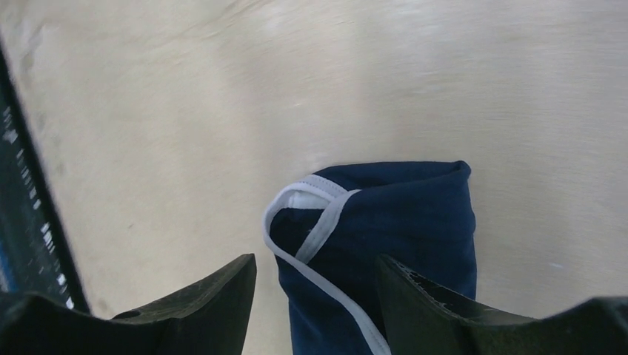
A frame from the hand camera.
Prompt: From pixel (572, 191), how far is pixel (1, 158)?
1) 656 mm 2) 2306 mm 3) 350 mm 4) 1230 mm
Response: 3) 350 mm

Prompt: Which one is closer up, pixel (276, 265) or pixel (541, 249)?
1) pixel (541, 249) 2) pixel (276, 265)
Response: 1) pixel (541, 249)

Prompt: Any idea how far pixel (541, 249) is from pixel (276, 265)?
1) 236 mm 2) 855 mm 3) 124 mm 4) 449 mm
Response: 3) 124 mm

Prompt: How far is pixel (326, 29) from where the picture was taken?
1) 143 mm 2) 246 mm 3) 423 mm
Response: 1) 143 mm

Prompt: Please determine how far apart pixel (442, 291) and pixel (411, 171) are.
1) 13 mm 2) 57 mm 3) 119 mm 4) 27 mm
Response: 2) 57 mm

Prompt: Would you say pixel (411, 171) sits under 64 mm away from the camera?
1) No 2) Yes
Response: 1) No

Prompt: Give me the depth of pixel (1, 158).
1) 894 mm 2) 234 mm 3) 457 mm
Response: 2) 234 mm

